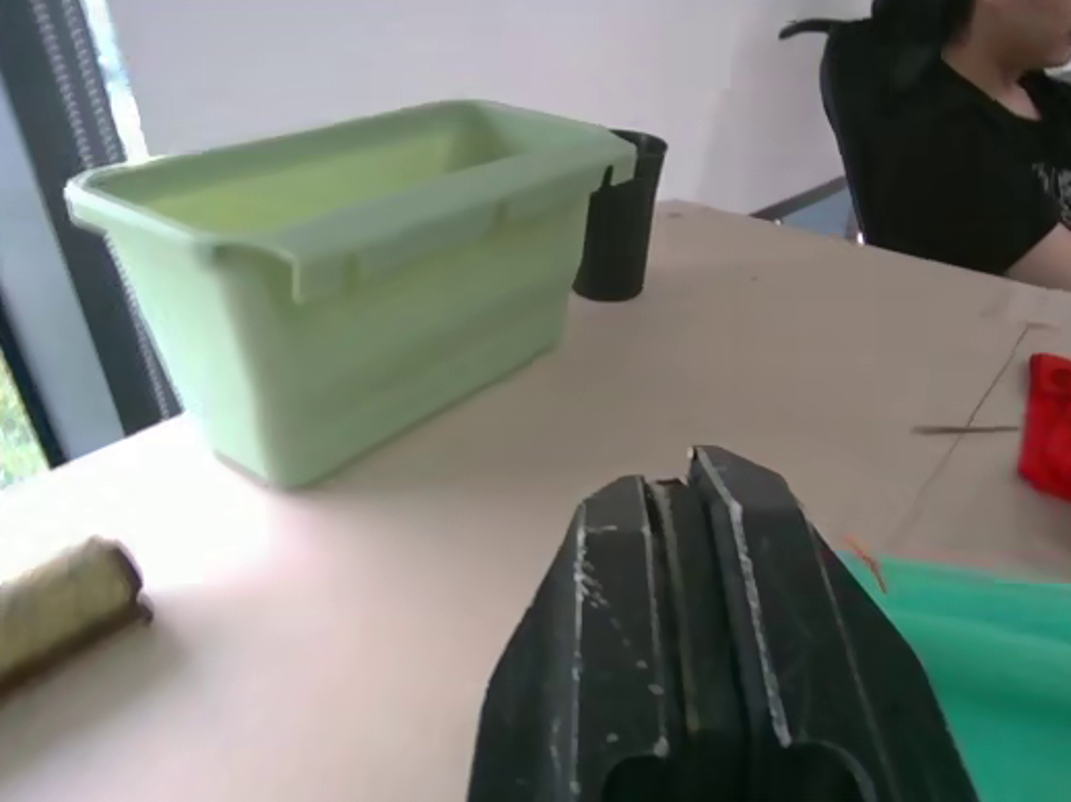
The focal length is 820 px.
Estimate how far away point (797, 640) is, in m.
0.06
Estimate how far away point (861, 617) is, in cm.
6.5
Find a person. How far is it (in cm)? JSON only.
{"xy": [1012, 130], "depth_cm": 96.1}
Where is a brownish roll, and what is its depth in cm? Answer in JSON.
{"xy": [29, 621], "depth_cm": 30.6}
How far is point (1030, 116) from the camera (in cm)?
98.6
